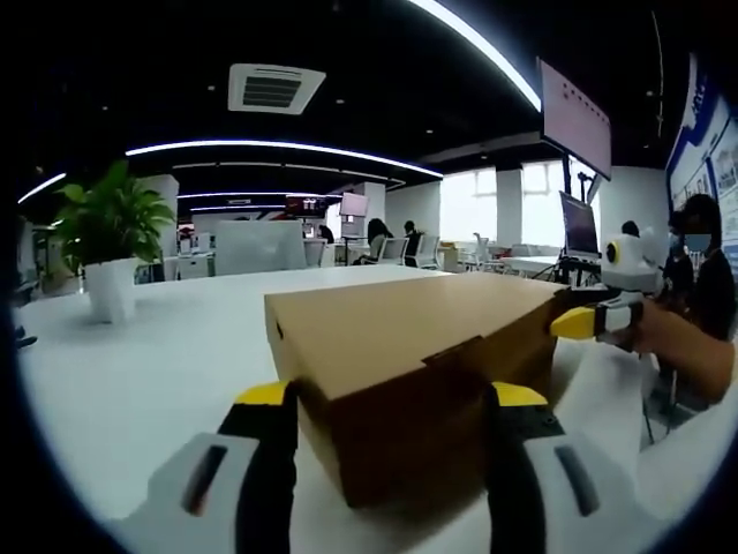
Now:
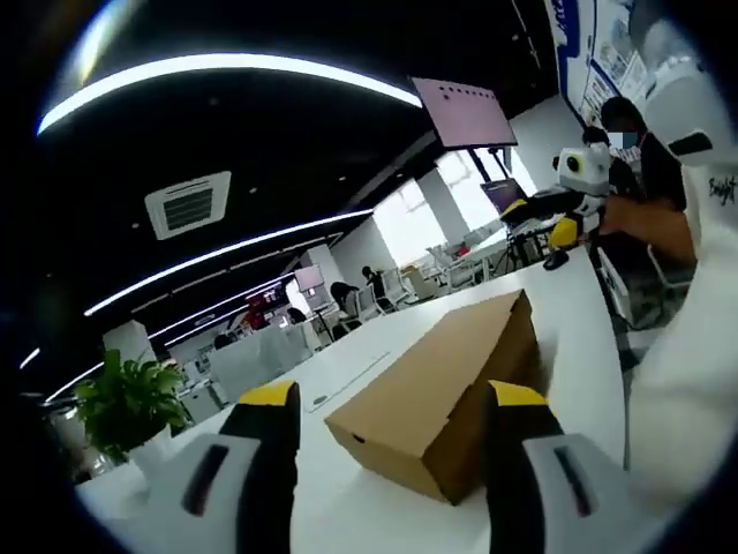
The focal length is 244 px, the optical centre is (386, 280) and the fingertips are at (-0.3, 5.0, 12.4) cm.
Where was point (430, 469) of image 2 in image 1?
[332, 436]
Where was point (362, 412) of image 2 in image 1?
[311, 308]
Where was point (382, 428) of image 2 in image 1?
[316, 335]
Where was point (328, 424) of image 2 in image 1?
[265, 301]
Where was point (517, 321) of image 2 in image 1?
[535, 324]
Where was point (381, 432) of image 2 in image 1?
[312, 338]
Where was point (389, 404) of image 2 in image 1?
[343, 313]
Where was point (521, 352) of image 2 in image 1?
[534, 356]
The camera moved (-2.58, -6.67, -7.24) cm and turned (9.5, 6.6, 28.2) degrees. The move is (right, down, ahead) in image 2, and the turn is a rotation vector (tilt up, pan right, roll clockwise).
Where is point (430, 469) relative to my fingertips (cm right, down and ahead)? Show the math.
Match in image 1: (332, 436)
Lens distortion: too large to triangulate
Depth by eye ≈ 13.5 cm
Right of the camera ≈ 3.2 cm
Down from the camera ≈ 13.7 cm
Offset = (right, down, depth) - fingertips = (3.2, 13.7, 13.5) - (-0.3, 5.0, 12.4) = (3.5, 8.7, 1.1) cm
Between the fingers? no
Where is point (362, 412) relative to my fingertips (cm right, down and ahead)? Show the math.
Match in image 1: (311, 308)
Lens distortion: large, but it mostly cancels out here
Corrected for the turn = (311, 308) rotated by (-9.5, -6.6, -28.2) degrees = (311, 393)
Shift in x = 311 - 362 = -51 px
Pixels from centre = 311 - 386 = -75 px
Depth = (focal length · move right - pixels from centre · move ahead) / shift = (244 · (-2.58) - (-75) · (-7.24)) / (-51) = (-629.52 - 543) / (-51) = -1172.52 / (-51) = 23.0 cm
Right of the camera ≈ -2.6 cm
Down from the camera ≈ 14.1 cm
Offset = (right, down, depth) - fingertips = (-2.6, 14.1, 23.0) - (-0.3, 5.0, 12.4) = (-2.3, 9.1, 10.6) cm
Between the fingers? no
